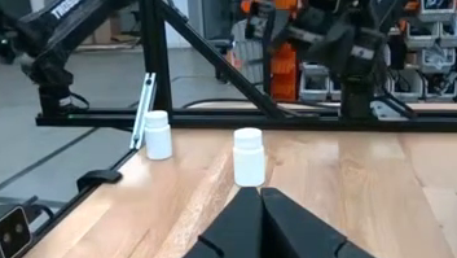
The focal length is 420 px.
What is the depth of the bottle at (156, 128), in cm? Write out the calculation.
Real span ≈ 7.5 cm
Edge pixels: (154, 110), (160, 159)
Apparent span = √((160 - 154)² + (159 - 110)²) = 49 px
Depth = focal length · real span / apparent span = 420 · 7.5 / 49 = 64.3 cm
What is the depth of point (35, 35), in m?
0.74
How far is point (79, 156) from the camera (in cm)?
288.0
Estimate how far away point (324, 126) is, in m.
0.72
